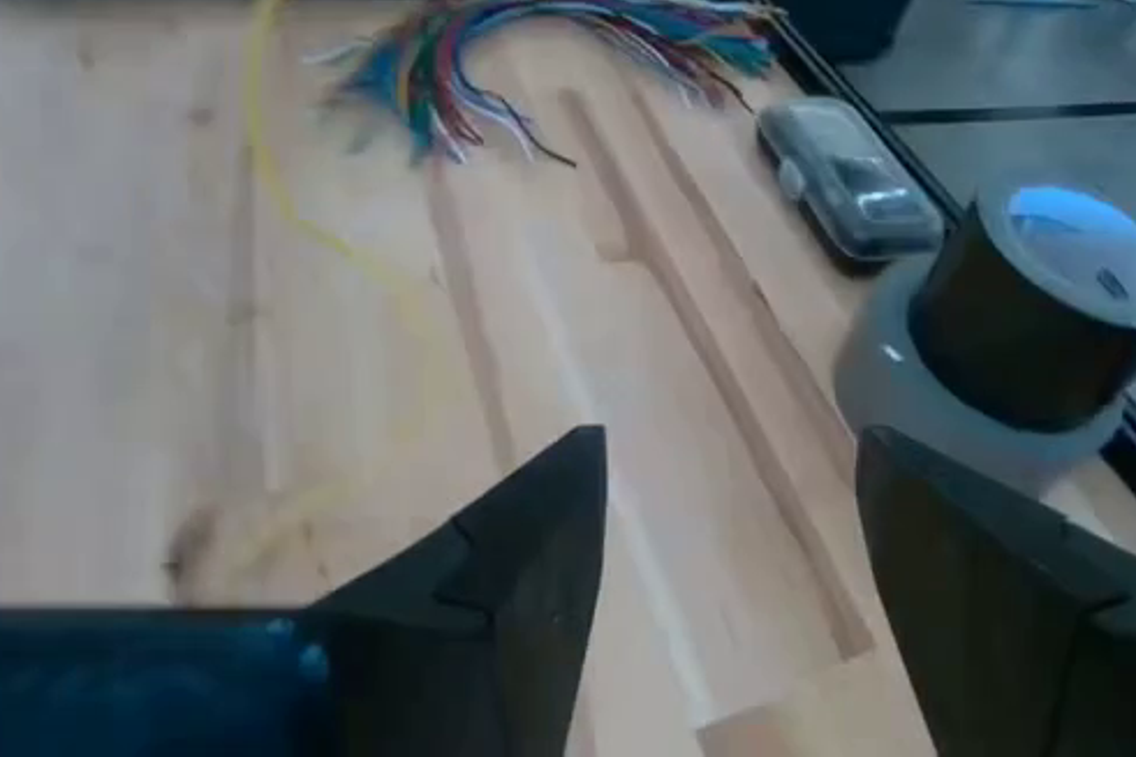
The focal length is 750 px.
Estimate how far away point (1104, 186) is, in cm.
210.8
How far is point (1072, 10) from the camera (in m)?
2.929
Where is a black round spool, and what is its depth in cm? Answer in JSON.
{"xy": [1051, 306], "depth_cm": 29.4}
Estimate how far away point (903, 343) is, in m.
0.355
